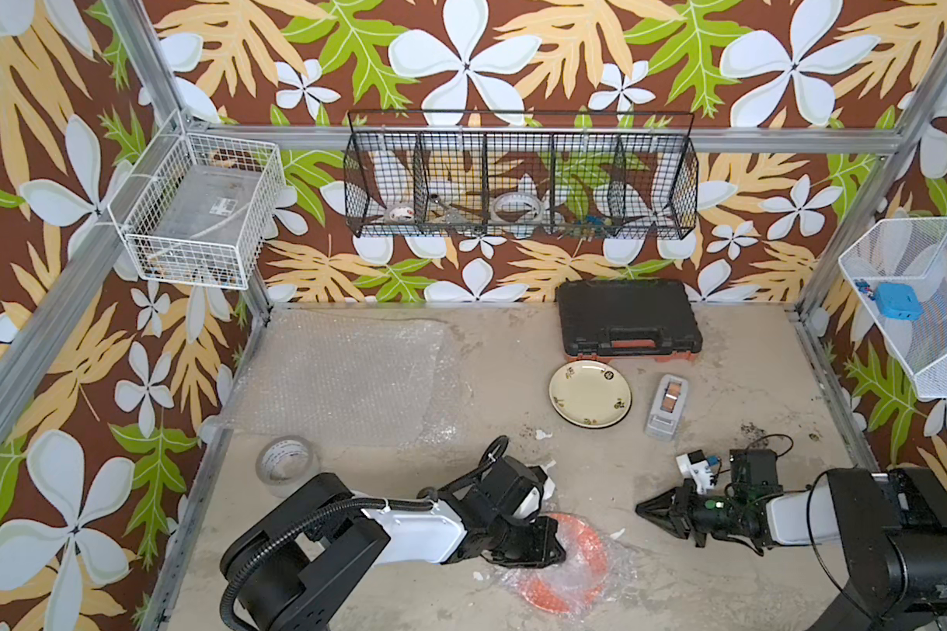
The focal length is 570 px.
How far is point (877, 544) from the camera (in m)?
0.491
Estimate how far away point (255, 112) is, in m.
0.930
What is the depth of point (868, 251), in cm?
106.7
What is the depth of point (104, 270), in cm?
73.0
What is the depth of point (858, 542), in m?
0.516
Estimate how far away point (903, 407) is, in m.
0.972
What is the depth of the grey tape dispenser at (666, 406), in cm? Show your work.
True span ≈ 12.3 cm
Opposite edges: (657, 438), (676, 375)
Apparent span = √((676 − 657)² + (438 − 375)²) = 66 px
Distance from the camera = focal length × true span / apparent span = 570 × 12.3 / 66 = 106.2 cm
